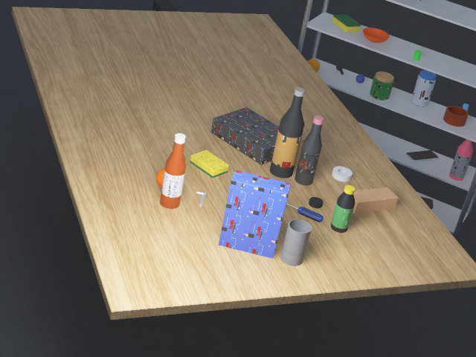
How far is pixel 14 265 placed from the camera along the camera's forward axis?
3.396 meters

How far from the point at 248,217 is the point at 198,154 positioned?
18.89 inches

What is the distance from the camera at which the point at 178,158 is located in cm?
268.0

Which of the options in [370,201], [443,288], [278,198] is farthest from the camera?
[370,201]

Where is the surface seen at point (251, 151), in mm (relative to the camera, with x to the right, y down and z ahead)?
(43, -89, 3073)

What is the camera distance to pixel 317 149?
2.931 m

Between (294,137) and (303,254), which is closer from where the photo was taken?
(303,254)

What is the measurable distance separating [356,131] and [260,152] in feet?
1.617

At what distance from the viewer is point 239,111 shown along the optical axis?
10.587 feet

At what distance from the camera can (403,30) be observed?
603.8 centimetres

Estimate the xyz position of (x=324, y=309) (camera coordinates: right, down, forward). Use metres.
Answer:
(0.322, 0.485, 3.486)

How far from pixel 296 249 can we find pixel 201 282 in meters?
0.288

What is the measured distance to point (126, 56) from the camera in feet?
11.734

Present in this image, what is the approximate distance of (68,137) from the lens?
299.8 centimetres

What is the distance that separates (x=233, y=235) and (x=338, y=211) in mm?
351

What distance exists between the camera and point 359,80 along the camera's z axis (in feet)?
13.468

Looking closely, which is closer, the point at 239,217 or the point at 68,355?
the point at 239,217

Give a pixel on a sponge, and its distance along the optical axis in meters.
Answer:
(209, 163), 2.957 meters
